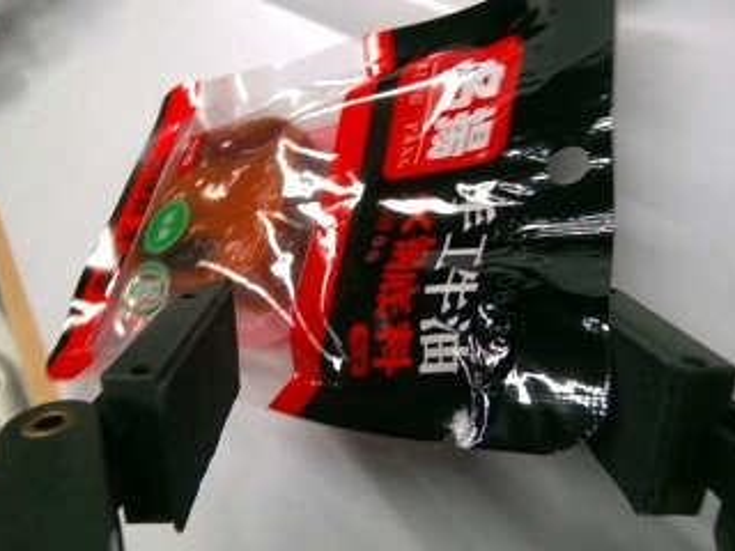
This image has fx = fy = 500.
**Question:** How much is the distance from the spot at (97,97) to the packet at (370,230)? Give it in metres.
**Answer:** Approximately 0.20 metres.

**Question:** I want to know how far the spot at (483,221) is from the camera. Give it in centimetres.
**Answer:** Approximately 11 centimetres.

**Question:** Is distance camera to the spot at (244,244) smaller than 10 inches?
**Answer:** Yes.

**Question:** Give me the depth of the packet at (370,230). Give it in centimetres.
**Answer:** Approximately 13 centimetres.

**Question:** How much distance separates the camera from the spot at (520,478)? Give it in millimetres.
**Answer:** Approximately 106 millimetres.

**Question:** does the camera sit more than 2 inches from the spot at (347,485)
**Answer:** Yes.

